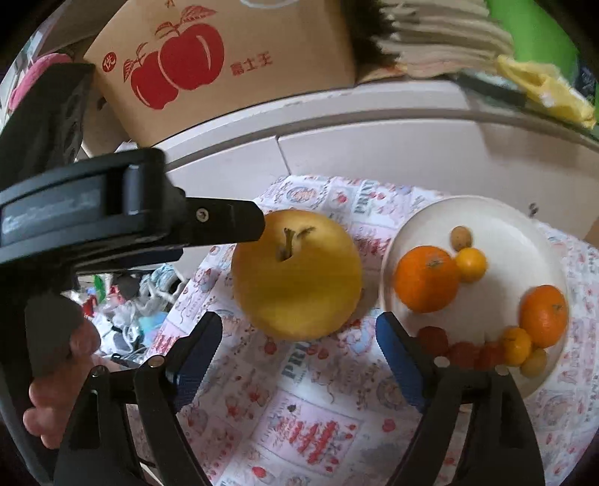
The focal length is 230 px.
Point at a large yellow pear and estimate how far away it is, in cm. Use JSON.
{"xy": [296, 279], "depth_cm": 12.8}
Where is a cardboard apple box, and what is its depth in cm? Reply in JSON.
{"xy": [209, 66], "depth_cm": 20.9}
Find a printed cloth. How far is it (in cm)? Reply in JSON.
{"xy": [321, 412], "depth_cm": 13.8}
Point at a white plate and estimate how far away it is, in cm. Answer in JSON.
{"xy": [485, 314], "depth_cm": 13.7}
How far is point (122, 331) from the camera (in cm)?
52.7
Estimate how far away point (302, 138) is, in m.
0.266
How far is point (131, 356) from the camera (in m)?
0.501
